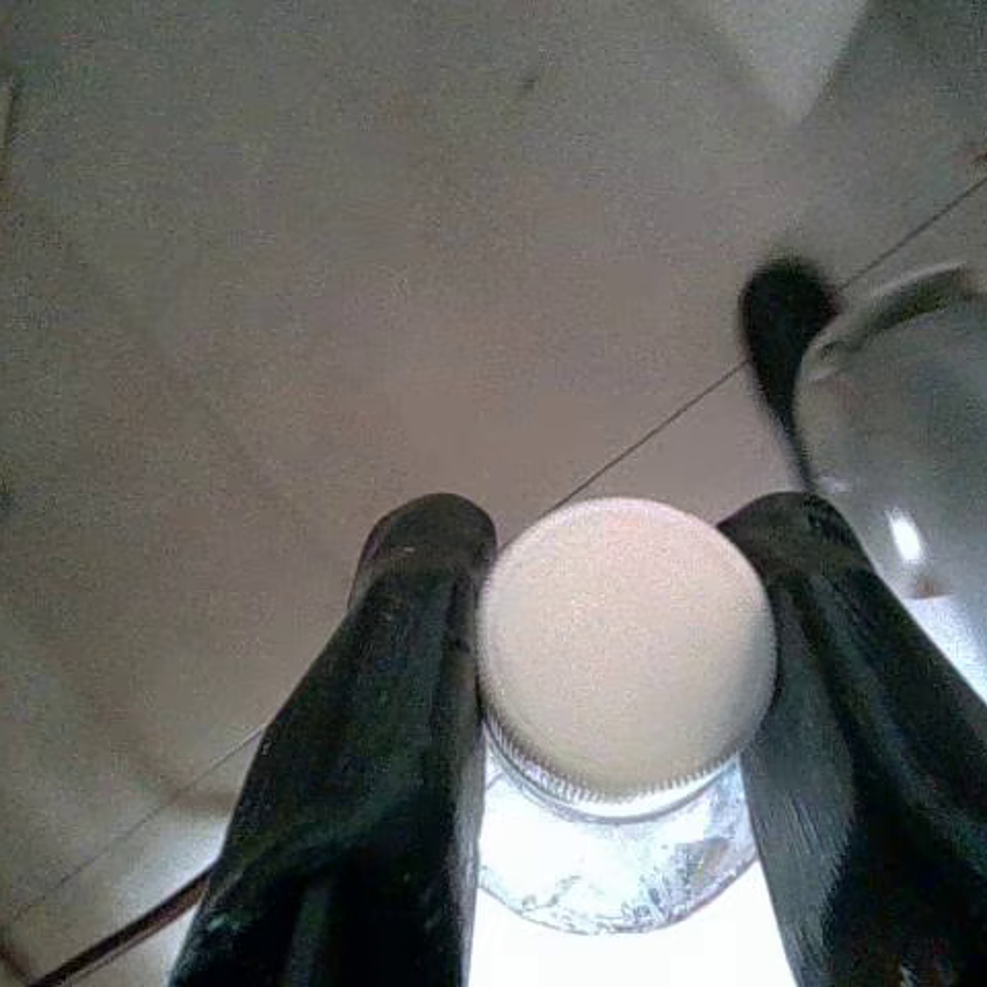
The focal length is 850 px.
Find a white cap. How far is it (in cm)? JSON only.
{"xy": [628, 638], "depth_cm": 7.6}
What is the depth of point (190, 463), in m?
0.69
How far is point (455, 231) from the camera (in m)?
0.59
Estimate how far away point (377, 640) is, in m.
0.07
